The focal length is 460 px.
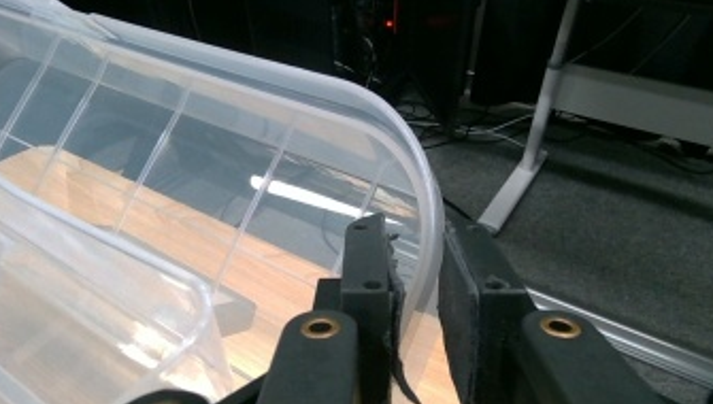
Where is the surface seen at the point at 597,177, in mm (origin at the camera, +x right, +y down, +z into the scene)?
(816, -83, 1534)

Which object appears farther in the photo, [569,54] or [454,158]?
[454,158]

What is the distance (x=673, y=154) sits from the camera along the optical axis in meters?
1.59

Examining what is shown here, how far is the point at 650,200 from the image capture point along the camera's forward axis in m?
1.44

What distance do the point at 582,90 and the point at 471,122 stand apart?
48.7 centimetres

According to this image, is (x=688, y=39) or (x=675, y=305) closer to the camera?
(x=675, y=305)

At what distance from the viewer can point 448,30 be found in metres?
1.50

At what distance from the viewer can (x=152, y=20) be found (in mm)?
1262

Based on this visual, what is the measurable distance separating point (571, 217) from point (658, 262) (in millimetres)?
262

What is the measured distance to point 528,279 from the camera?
3.945 feet

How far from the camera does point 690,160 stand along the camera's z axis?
5.198 feet

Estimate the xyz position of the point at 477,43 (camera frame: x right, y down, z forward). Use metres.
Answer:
(0.447, -0.580, 1.701)

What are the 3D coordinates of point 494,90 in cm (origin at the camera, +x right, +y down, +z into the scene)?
(54.1, -43.4, 179.8)

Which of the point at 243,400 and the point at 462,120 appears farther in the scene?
the point at 462,120

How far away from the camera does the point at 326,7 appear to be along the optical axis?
134.9cm

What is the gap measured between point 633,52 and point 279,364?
5.507 ft

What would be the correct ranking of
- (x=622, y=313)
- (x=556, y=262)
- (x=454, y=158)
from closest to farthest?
(x=622, y=313), (x=556, y=262), (x=454, y=158)

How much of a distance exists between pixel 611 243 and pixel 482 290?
142.2 cm

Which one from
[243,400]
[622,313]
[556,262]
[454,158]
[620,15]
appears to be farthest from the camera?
[454,158]

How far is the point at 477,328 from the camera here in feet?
0.25

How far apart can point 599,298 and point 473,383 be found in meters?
1.25

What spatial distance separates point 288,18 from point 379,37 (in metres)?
0.48

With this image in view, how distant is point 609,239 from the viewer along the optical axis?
1310 millimetres
